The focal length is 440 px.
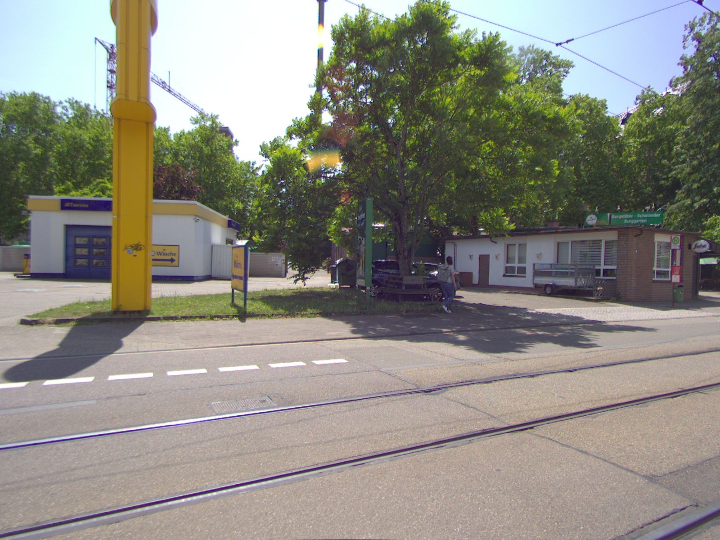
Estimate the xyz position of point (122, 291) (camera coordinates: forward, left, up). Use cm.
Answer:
(1049, 569, -49)

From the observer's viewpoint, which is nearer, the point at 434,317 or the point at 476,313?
the point at 434,317

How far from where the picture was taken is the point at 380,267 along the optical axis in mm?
18375

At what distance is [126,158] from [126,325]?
12.8ft

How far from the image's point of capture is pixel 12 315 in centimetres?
980

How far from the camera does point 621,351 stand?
8165 millimetres

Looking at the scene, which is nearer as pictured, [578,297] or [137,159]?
[137,159]

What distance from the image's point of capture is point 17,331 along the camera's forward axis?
8387 mm

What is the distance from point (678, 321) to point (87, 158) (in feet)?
167

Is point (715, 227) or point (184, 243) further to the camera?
point (715, 227)

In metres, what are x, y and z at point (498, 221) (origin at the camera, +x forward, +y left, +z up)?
(17.38, -5.37, 1.80)

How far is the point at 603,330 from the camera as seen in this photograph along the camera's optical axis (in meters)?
10.8

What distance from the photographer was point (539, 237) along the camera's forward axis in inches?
982

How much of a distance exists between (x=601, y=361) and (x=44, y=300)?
46.9ft

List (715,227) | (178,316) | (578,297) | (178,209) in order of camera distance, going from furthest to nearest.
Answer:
(715,227), (178,209), (578,297), (178,316)

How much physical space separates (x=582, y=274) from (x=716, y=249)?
35.0 feet

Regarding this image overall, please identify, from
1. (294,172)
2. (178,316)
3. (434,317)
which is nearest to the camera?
(178,316)

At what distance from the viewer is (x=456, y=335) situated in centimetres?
970

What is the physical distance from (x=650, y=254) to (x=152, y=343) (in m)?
23.5

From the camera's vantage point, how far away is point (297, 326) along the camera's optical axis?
991cm

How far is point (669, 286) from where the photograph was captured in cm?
1987

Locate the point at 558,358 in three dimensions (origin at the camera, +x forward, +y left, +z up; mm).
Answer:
(7440, -3296, -1414)

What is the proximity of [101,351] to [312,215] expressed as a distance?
7.97 m
